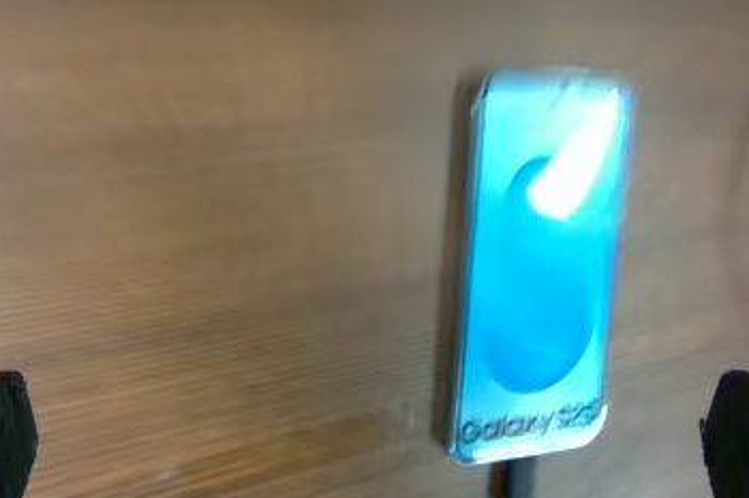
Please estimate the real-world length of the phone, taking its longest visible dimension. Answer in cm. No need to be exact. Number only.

15

